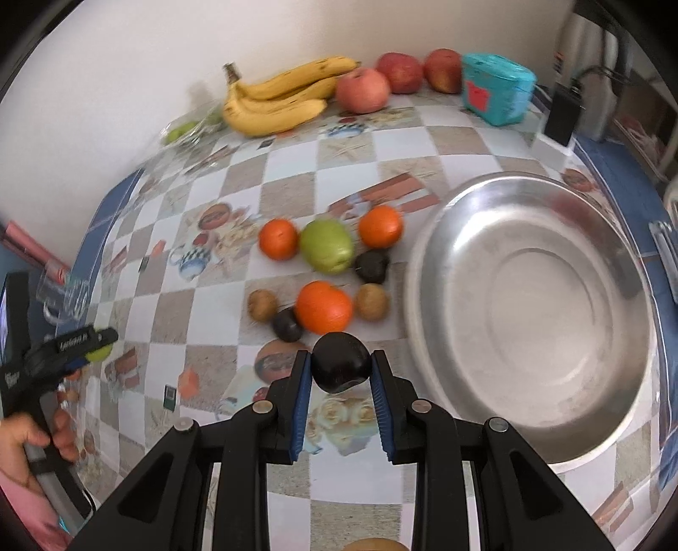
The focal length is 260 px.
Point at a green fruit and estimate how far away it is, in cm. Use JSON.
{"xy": [326, 243], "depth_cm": 18.5}
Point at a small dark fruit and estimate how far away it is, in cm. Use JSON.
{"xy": [288, 329], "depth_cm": 18.1}
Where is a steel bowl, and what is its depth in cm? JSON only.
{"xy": [528, 310], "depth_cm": 15.9}
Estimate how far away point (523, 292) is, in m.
0.17
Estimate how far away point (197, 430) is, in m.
0.06
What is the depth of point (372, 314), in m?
0.17
